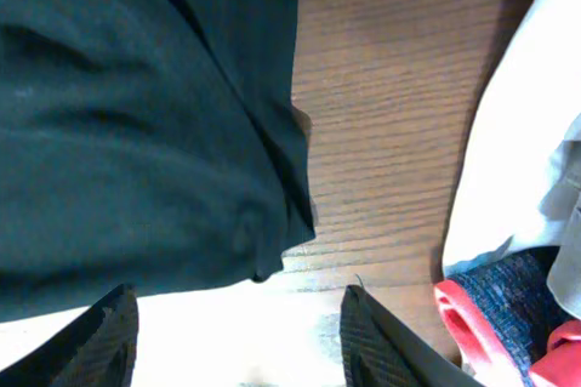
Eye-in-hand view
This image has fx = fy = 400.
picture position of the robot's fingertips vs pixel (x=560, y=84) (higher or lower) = lower
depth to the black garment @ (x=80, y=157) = 19 centimetres
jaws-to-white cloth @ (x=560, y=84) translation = right by 13 centimetres; up by 4 centimetres; forward by 8 centimetres
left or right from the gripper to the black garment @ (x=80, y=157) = left
